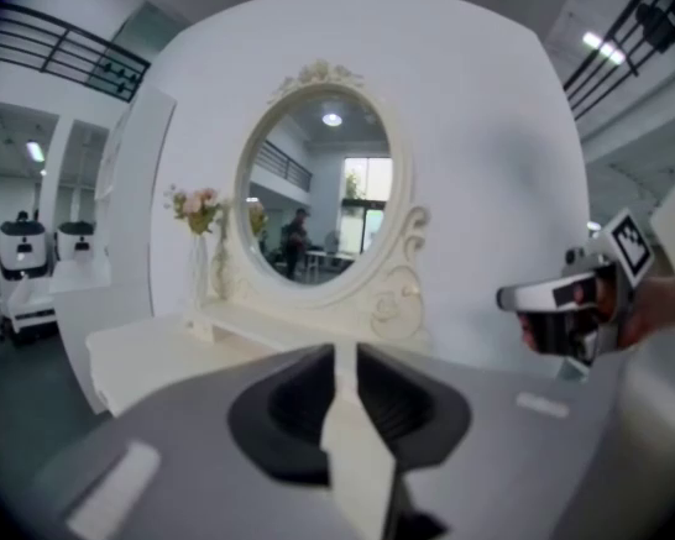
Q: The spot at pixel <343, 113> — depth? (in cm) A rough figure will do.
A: 41
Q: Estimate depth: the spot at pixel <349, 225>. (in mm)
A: 440
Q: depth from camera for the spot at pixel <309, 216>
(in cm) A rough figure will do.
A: 49
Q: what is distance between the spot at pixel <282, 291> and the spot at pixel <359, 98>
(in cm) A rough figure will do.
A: 55
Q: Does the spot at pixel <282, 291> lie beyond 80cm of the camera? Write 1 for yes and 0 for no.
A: 0
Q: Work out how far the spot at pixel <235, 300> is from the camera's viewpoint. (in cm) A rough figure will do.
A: 57
